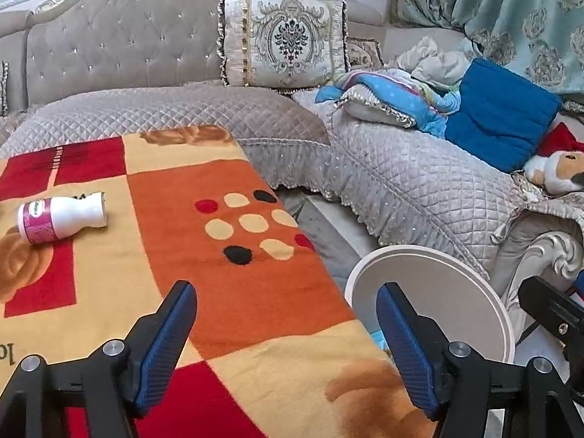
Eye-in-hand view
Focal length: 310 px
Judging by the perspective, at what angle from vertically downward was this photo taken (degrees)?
55
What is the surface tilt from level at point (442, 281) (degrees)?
84
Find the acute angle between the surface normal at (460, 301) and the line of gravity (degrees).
83
